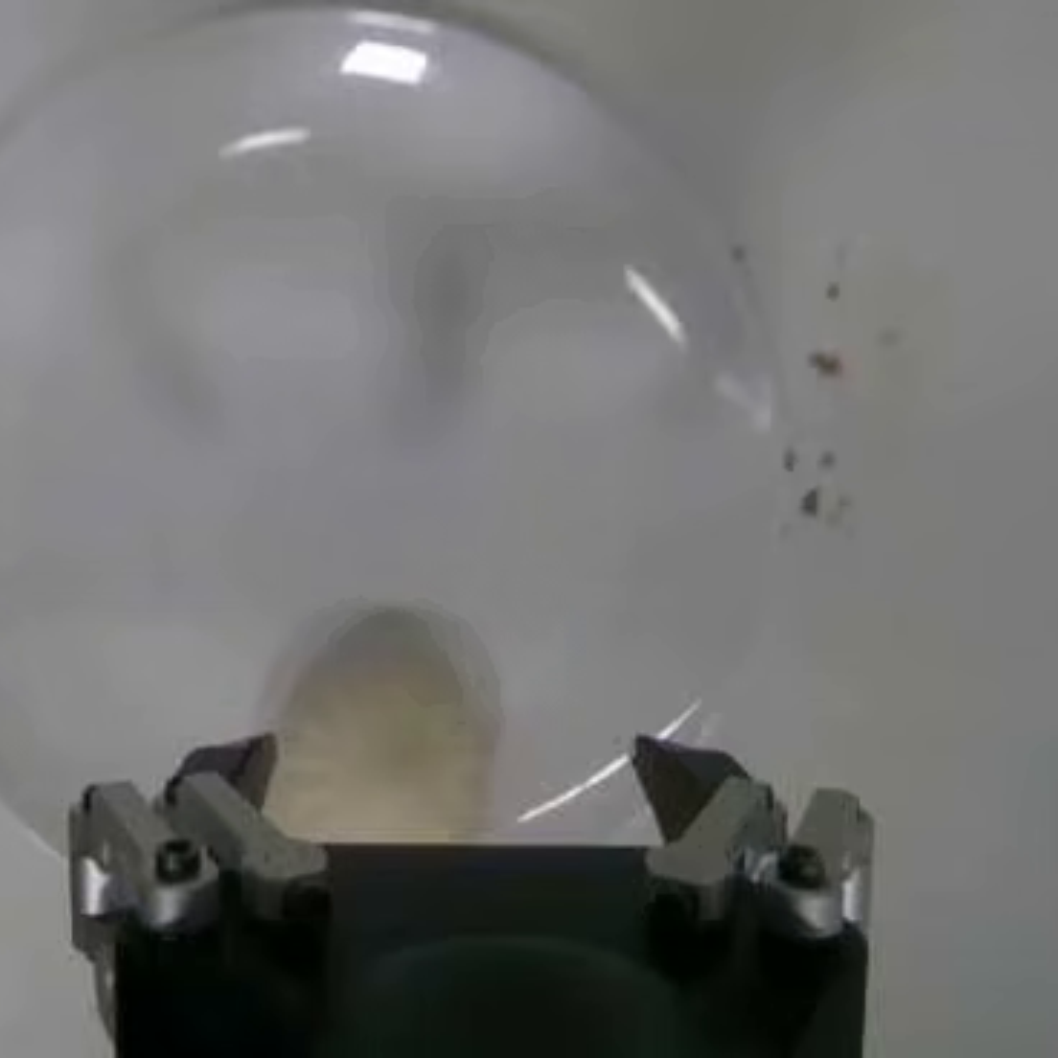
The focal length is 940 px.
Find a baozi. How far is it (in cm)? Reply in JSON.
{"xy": [386, 720], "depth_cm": 34.6}
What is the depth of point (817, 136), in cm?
37.2
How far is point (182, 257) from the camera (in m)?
0.323
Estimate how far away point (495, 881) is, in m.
0.156
